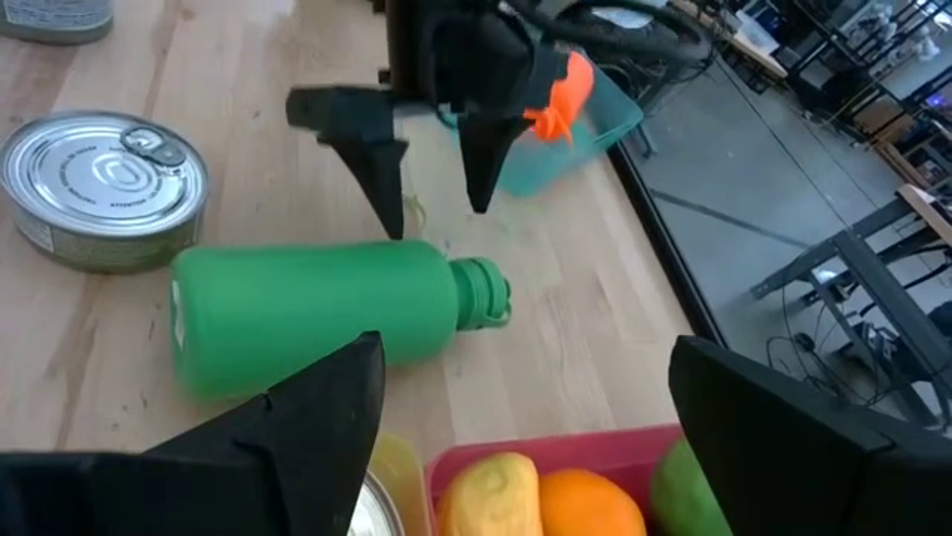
What forward distance along the tool axis separates the fingertips from the can at (104, 173)? [mm] Roughly is fine.
Answer:
147 mm
Where's the can at (104, 173) relative to the claw, left or right?
Answer:
left
